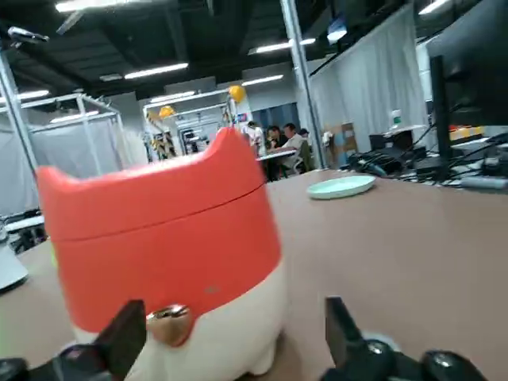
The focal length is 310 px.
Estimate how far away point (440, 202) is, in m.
0.566
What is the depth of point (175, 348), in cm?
19.1
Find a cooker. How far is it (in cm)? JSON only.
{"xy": [171, 263], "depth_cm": 18.5}
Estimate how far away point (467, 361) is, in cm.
8.8
